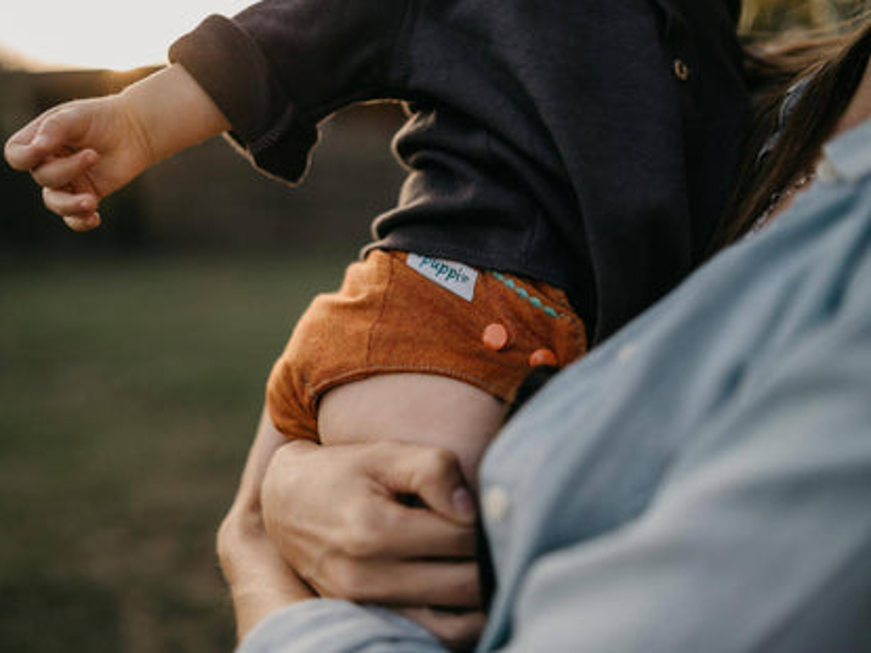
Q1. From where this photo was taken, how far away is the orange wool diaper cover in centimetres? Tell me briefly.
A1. 62.9cm or so.

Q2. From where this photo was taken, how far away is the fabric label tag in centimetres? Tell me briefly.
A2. 65.0cm or so.

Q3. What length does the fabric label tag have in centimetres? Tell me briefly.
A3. Roughly 4.2cm at its longest.

